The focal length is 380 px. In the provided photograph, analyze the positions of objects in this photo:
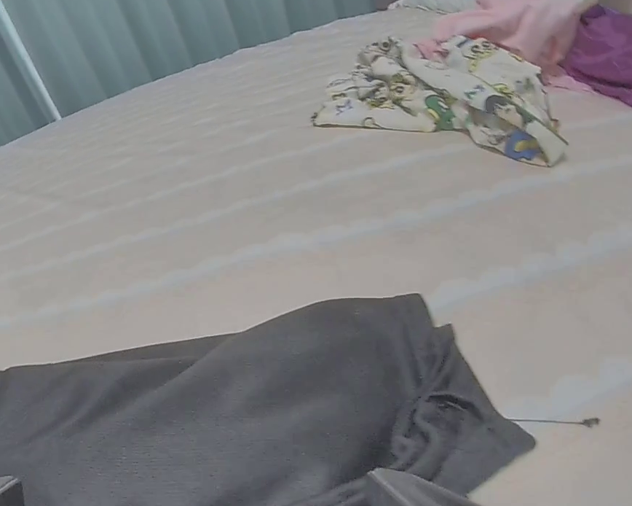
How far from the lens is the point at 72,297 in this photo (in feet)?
0.84

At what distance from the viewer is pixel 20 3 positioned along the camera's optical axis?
104.4 cm

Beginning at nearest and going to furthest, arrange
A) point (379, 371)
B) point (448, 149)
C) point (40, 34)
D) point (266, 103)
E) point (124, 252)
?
point (379, 371) < point (124, 252) < point (448, 149) < point (266, 103) < point (40, 34)

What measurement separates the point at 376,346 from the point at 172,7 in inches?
62.09

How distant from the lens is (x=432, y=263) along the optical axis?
0.24 m

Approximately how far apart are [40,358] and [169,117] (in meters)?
0.54

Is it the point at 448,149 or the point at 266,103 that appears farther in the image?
the point at 266,103

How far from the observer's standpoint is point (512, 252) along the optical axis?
237 millimetres

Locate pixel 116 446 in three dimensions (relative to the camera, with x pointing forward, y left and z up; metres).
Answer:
(0.127, 0.077, -0.080)

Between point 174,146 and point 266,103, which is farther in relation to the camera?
point 266,103

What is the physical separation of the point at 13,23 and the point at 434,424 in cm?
182.8

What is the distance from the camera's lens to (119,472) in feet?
0.39

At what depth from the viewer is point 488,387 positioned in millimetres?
170

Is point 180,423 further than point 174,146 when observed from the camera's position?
No

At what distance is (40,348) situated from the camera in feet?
0.70

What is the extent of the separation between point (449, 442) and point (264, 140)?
37.8 cm

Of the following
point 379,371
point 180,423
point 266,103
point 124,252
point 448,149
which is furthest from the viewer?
point 266,103

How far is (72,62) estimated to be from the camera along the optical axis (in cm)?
125.2

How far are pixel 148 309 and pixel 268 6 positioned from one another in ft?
4.98

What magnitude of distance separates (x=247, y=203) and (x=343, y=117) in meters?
0.17

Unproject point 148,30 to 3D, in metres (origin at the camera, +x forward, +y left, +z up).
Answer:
(1.292, 0.594, 0.902)

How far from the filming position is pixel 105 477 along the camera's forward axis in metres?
0.12

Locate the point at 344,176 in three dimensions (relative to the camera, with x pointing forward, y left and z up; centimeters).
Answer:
(33.8, -2.6, 6.5)
